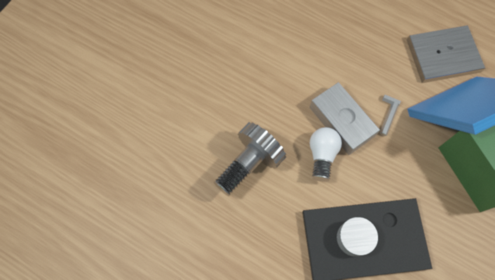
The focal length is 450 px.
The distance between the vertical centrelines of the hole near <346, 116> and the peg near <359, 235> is 0.11 meters.
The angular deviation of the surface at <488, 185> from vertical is 0 deg.
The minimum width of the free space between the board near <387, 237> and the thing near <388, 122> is 0.06 meters.
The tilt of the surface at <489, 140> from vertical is 90 deg.
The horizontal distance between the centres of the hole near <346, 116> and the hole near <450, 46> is 0.14 meters.
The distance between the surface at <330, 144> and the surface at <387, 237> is 0.10 meters.
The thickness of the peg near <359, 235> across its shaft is 0.03 meters.
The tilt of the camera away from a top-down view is 19 deg.
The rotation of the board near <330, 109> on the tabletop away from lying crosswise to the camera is 54 deg.
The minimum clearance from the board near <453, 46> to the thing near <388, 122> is 0.03 meters.
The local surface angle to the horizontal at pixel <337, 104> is 0 deg.
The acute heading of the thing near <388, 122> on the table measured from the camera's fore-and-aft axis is 26 deg.
